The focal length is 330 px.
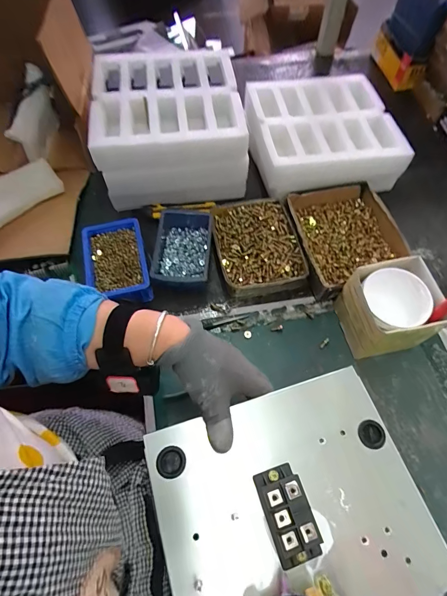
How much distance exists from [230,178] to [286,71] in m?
0.547

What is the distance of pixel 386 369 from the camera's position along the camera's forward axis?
515 mm

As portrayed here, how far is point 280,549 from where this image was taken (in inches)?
11.47

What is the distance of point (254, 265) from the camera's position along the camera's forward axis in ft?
1.854

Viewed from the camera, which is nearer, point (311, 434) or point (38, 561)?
point (38, 561)

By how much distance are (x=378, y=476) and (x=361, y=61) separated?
1068 millimetres

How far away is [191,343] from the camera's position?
0.332 metres

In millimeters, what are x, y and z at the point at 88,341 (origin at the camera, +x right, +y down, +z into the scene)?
(-133, 43, 327)

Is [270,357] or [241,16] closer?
[270,357]

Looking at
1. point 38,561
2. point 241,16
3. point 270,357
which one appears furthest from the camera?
point 241,16

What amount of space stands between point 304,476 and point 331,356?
0.743 ft

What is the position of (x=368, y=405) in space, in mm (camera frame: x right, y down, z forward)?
(167, 124, 381)

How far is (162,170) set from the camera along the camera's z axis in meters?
0.568

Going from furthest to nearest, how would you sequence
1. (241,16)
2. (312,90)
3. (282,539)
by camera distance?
(241,16)
(312,90)
(282,539)

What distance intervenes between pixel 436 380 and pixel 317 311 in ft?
0.669

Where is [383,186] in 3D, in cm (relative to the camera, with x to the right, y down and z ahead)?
(32.0, -22.3, 66.2)

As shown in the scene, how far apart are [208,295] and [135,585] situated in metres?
0.388

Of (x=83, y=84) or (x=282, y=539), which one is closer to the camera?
(x=282, y=539)

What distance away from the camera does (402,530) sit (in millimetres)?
324

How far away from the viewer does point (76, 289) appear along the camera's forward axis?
344 mm

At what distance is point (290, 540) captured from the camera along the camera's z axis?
293mm

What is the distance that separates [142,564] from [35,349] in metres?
0.226

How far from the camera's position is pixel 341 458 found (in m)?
0.351
